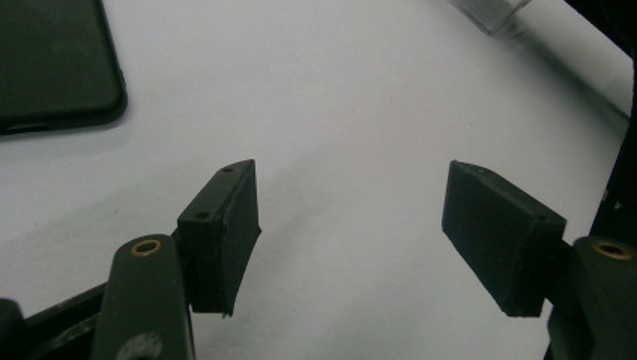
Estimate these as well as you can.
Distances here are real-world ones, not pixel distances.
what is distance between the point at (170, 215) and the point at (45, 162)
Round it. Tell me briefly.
Straight line: 2 inches.
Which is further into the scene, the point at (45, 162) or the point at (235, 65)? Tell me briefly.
the point at (235, 65)
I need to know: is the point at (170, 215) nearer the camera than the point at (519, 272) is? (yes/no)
No.
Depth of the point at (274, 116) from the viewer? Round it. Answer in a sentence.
The camera is 7 inches from the point at (274, 116).
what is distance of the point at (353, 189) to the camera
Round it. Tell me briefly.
Maybe 7 inches.
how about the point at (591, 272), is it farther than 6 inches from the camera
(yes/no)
No.
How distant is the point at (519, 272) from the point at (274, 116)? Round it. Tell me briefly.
Best guess: 5 inches.
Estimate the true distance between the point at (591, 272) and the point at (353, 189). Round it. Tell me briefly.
Around 5 inches, point to point.
